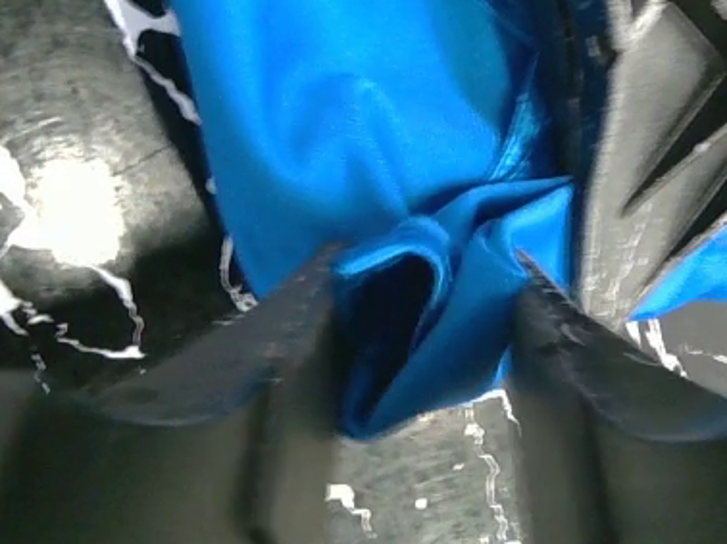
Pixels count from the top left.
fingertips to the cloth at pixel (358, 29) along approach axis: 4.8 centimeters
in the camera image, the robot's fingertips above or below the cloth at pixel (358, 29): below
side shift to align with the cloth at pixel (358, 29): left by 1.6 centimeters
